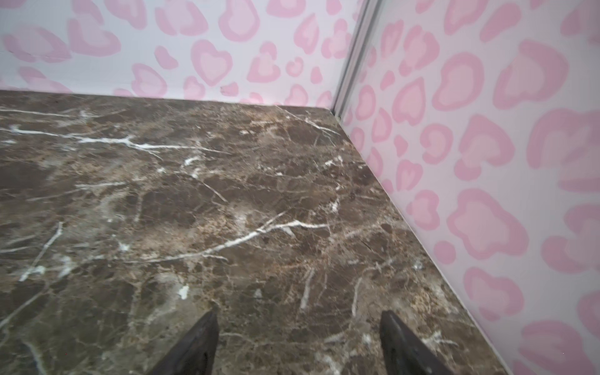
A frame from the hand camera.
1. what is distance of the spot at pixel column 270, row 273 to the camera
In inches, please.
8.7 inches
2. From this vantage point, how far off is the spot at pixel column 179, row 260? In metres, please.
0.211 metres
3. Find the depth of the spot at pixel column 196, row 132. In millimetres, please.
346 millimetres
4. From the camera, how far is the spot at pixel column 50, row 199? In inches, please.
8.8 inches
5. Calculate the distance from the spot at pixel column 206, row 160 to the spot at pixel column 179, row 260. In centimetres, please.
14.4 centimetres
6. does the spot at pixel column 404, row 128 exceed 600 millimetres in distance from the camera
no
